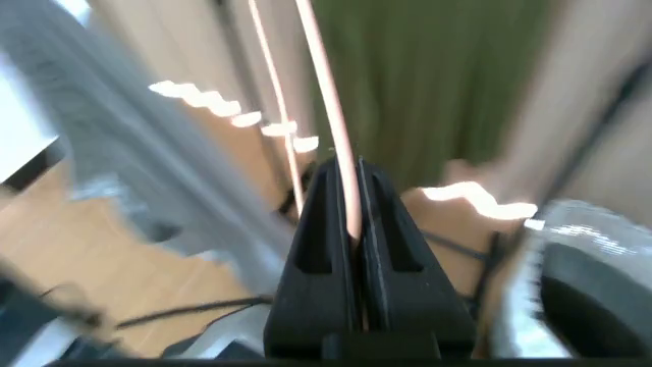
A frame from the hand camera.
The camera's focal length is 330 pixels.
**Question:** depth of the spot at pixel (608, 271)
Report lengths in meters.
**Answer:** 0.702

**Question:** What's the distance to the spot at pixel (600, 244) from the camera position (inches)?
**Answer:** 26.4

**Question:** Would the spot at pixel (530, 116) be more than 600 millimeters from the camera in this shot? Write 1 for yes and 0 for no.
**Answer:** 1

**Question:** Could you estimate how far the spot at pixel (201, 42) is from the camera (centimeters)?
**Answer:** 109.4

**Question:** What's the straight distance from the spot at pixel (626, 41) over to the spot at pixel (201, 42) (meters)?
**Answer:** 1.108

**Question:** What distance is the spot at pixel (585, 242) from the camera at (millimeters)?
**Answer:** 694

